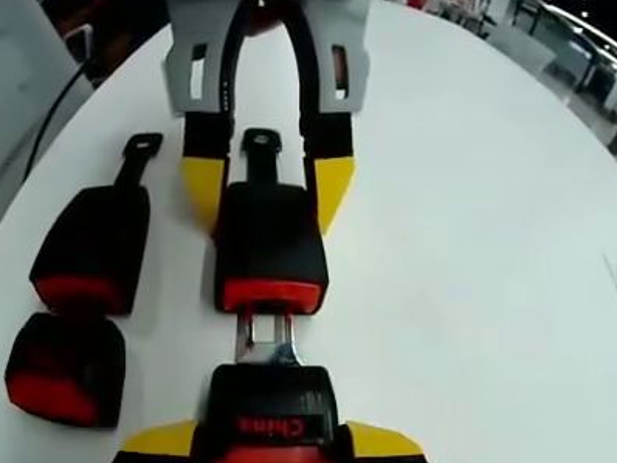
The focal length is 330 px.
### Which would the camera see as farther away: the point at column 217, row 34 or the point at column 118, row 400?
The point at column 217, row 34

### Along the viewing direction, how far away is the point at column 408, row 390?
15.3 centimeters

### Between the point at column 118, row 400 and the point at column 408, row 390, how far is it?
14.2 centimeters

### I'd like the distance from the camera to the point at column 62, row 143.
22.4 centimeters

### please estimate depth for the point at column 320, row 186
17.9 centimeters

